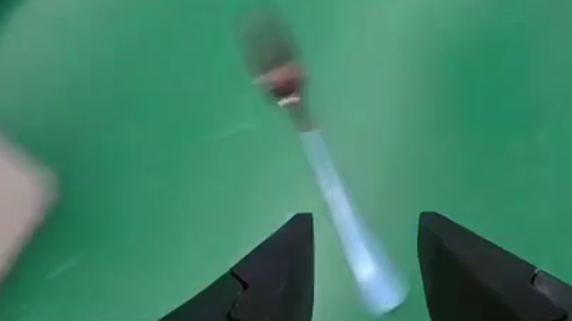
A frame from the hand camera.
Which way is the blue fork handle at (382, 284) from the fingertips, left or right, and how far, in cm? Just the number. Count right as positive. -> 2.0
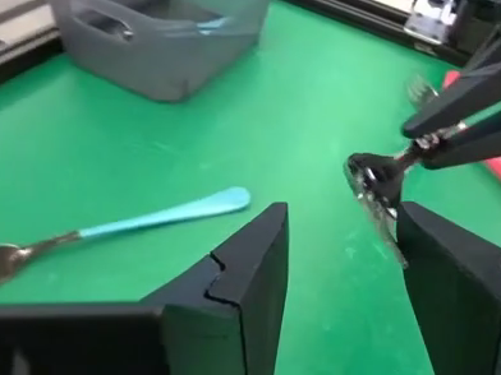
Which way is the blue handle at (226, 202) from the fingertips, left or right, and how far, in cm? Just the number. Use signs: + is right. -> -6.6
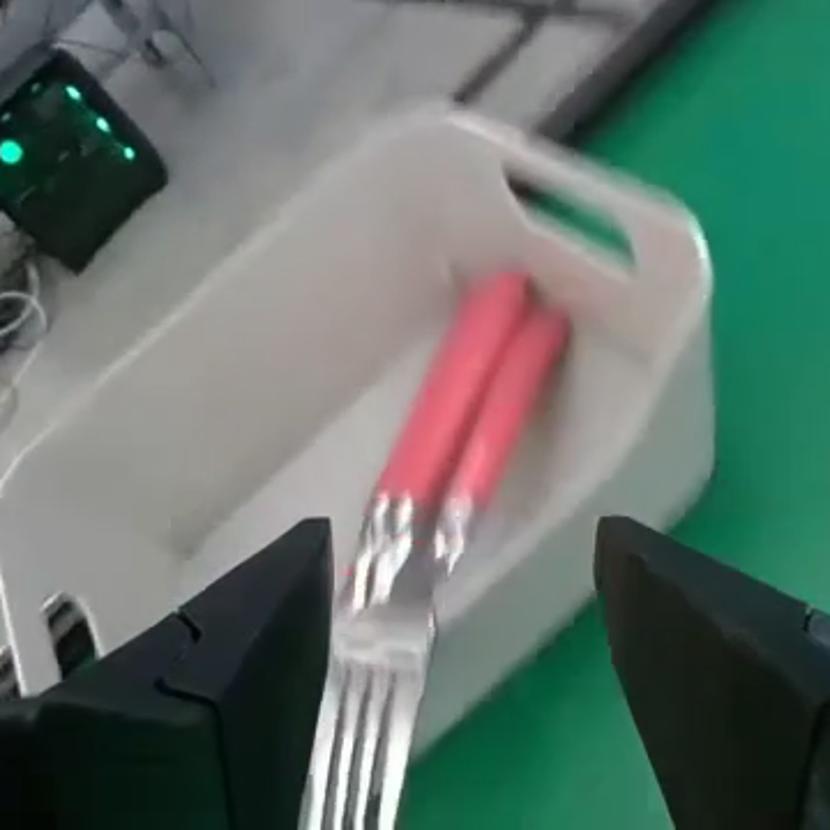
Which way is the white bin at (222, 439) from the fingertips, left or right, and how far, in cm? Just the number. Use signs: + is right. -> -7.6
